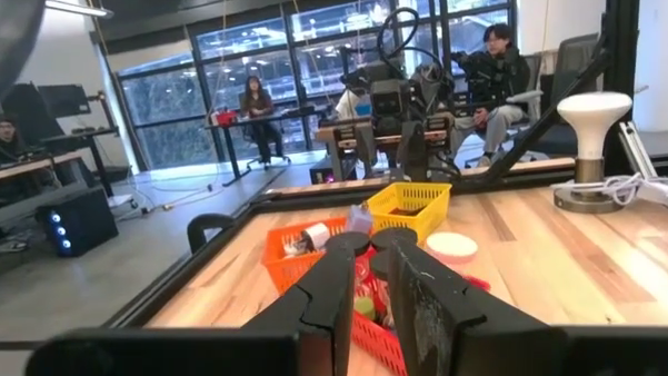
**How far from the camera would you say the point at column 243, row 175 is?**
Around 185.0 inches.

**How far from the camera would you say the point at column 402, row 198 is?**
Around 26.6 inches.

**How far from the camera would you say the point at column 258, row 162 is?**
Around 181.3 inches.

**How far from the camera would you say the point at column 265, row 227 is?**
Around 28.7 inches.

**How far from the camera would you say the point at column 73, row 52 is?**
Around 170.2 inches.

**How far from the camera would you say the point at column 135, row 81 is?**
Around 184.9 inches.

